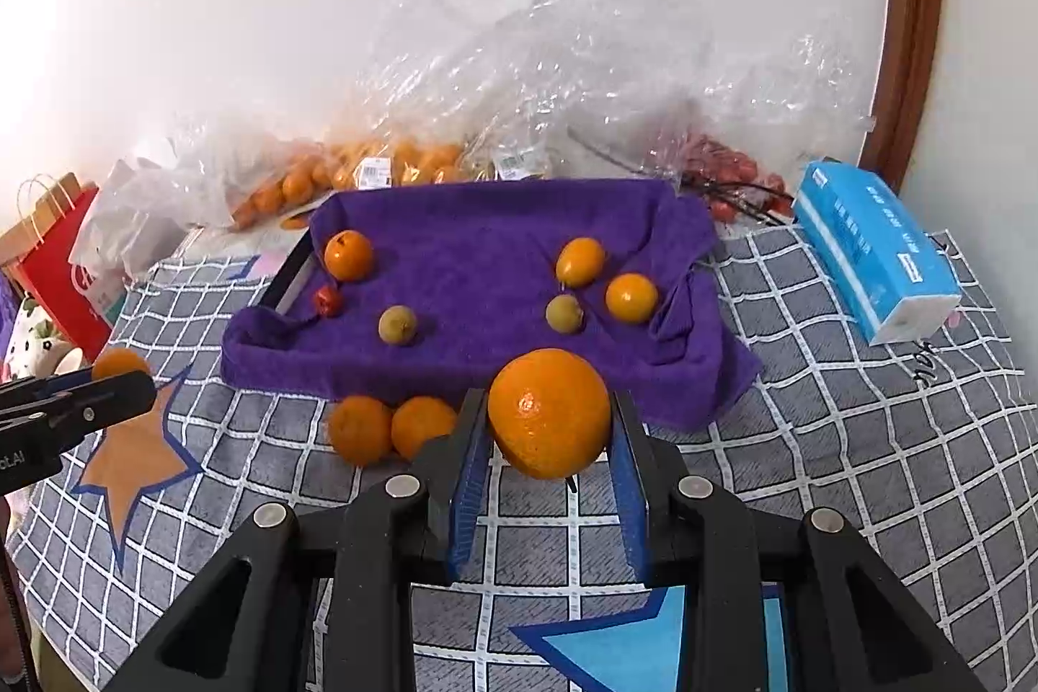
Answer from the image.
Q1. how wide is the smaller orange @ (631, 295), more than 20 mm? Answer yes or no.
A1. Yes

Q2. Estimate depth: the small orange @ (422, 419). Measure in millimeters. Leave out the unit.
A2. 227

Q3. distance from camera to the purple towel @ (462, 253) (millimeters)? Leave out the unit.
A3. 366

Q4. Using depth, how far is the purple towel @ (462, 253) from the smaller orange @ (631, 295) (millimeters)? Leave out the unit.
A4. 153

